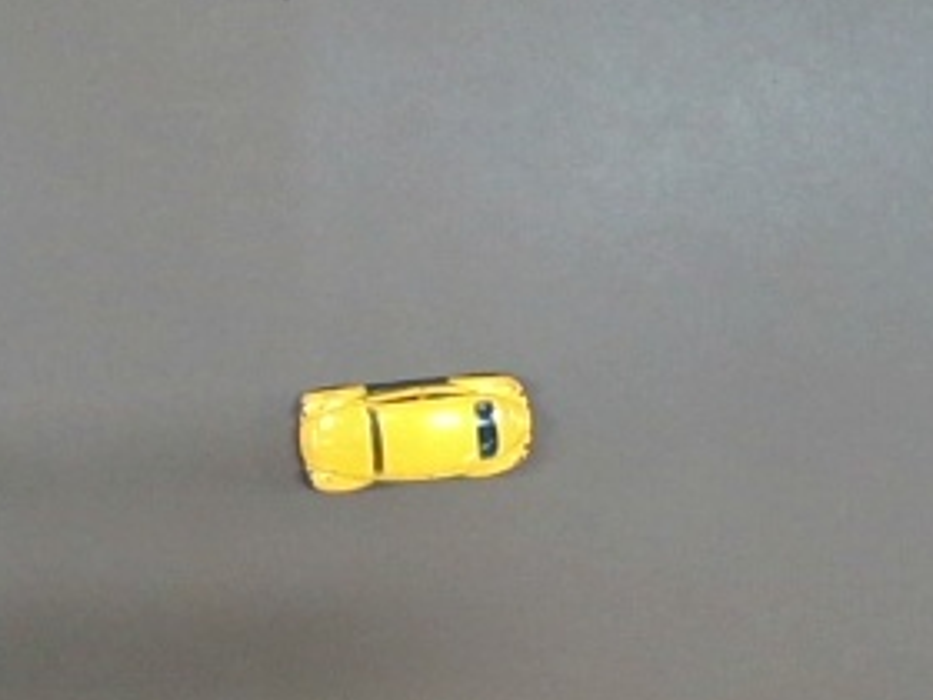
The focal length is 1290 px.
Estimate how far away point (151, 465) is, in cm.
60.9
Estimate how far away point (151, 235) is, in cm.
59.7
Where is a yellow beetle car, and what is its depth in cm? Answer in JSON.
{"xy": [441, 428], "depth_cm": 57.4}
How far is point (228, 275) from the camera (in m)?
0.60
